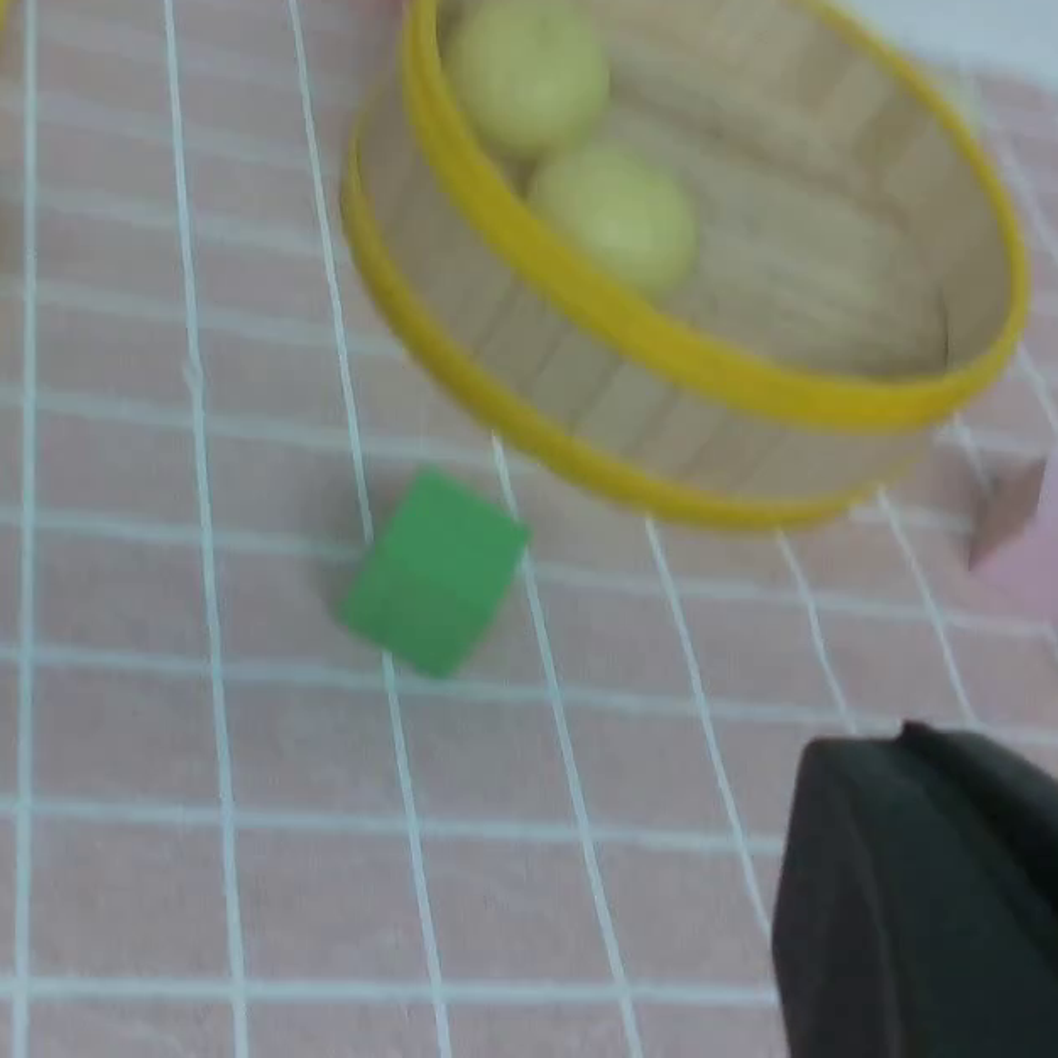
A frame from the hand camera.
### Holding which one near the lens would let the robot see less of the scene, the green cube at [418, 607] or the steamer basket at [734, 404]?
[a] the green cube
[b] the steamer basket
b

### Is it false that the steamer basket at [734, 404] is smaller than the green cube at [418, 607] in real life?
[a] yes
[b] no
a

